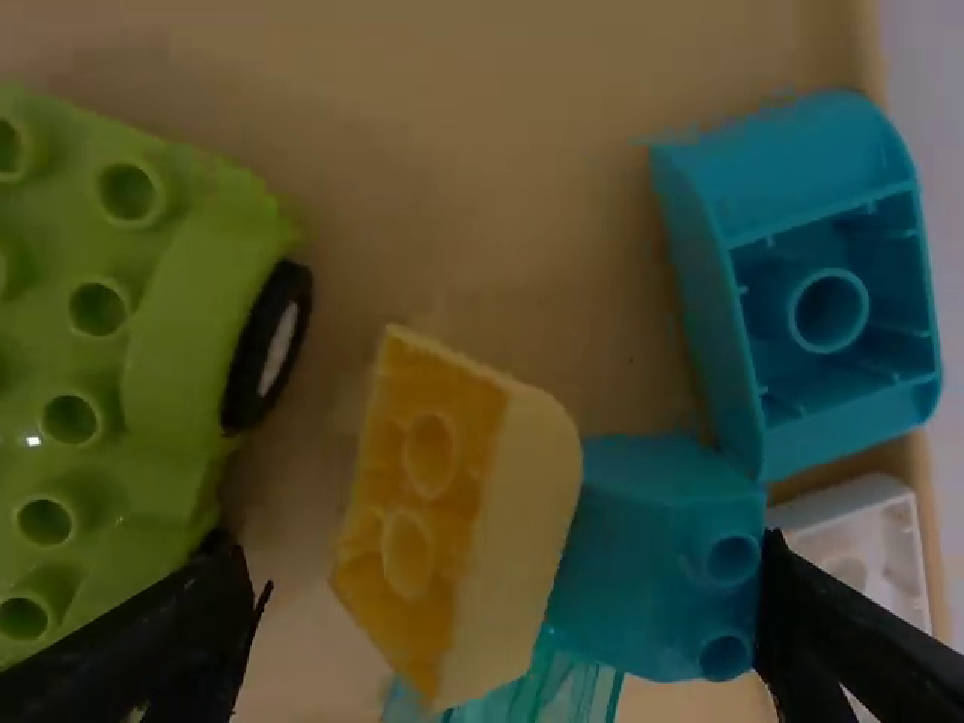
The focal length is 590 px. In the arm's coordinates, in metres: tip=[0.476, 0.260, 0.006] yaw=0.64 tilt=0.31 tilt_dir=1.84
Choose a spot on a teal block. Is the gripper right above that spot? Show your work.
Teal block: at (658, 565)
Where the gripper would land: (497, 580)
Error right in the picture ≈ 0.024 m
Error up in the picture ≈ 0.004 m
Picture right, in the arm's axes = (cos(yaw), sin(yaw)) = (cos(0.64), sin(0.64)) = (0.802, 0.597)
Picture up, in the arm's axes = (-sin(yaw), cos(yaw)) = (-0.597, 0.802)
Move = error right × picture right + error up × picture up = 0.024 × (0.802, 0.597) + 0.004 × (-0.597, 0.802) = (0.017, 0.018) m
New position = tip + move = (0.476, 0.260) + (0.017, 0.018) = (0.493, 0.278) m
Distance to move = √(0.017² + 0.018²) = 0.025 m
Lined up (within 0.02 m)? 0.025 ≥ 0.02, so no
